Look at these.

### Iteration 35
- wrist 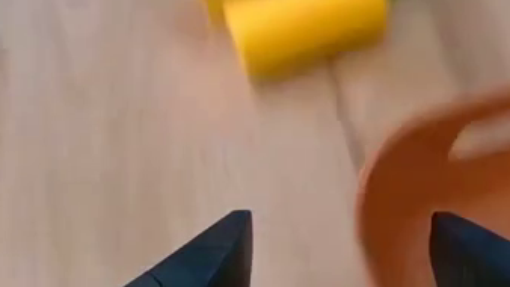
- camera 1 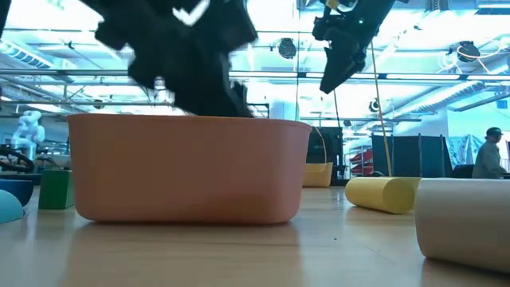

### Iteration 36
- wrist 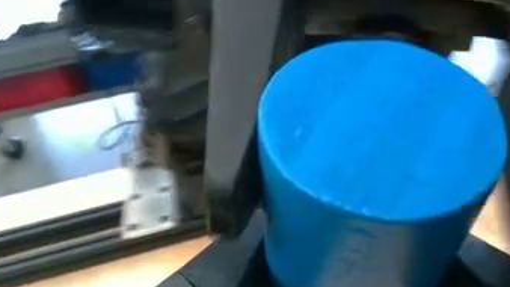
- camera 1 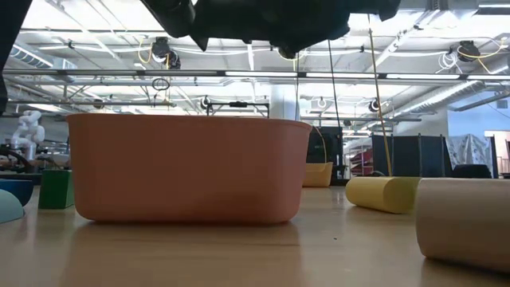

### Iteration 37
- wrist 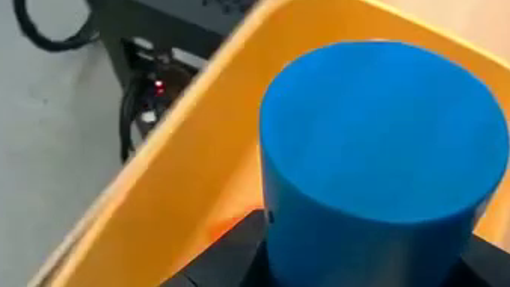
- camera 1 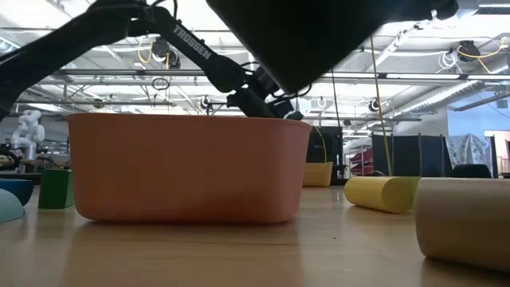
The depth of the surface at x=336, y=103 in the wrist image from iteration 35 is 19 centimeters.
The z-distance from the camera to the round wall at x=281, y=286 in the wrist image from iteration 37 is 8 centimeters.
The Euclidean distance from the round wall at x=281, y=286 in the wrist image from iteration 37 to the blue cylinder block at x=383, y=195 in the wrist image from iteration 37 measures 3 centimeters.
